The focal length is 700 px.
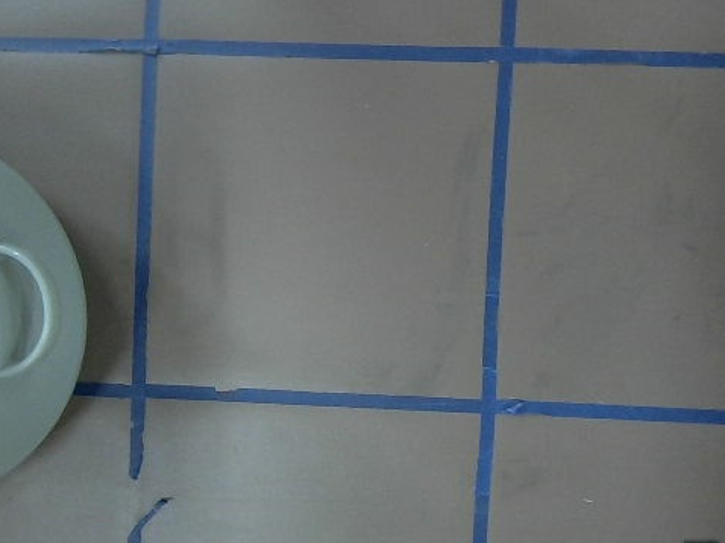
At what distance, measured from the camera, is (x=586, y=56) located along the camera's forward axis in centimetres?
46.0

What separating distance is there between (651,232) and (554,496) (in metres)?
0.19

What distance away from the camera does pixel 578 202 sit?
1.514ft

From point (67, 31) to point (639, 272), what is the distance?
1.369 ft

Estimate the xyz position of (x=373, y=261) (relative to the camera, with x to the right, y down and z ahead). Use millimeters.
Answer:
(8, -7, 479)

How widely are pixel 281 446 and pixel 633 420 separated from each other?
0.24 meters

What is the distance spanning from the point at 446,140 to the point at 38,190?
0.28m

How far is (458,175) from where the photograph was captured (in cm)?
47.1

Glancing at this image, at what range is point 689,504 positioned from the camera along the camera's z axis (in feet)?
1.50

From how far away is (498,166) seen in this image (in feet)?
1.53

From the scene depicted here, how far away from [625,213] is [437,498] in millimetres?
231

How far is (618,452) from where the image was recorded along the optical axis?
0.46m

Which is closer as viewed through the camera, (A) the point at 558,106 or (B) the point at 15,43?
(A) the point at 558,106

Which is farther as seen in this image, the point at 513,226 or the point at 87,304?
the point at 87,304

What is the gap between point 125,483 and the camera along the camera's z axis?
50.0 centimetres

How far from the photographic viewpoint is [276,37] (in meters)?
0.48

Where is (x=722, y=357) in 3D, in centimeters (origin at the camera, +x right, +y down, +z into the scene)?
(24.1, 5.7, 45.4)

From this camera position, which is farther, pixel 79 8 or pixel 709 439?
pixel 79 8

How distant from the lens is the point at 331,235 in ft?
1.58

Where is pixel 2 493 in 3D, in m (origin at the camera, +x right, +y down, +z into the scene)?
(-0.256, 0.159, 0.510)

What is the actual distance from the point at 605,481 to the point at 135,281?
351 mm
